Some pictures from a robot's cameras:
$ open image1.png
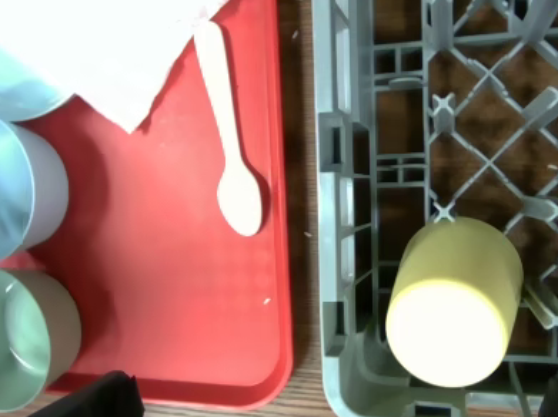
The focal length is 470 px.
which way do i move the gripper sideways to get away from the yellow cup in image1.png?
Left
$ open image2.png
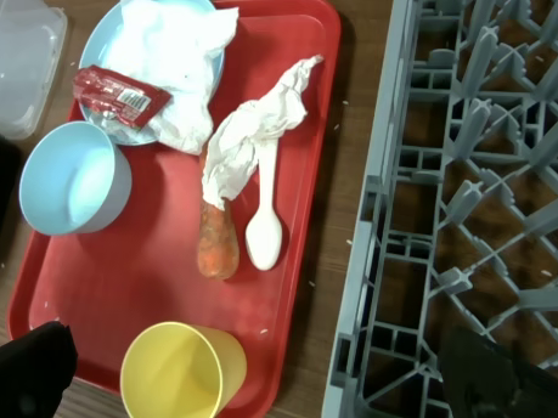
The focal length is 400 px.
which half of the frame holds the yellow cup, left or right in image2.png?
Left
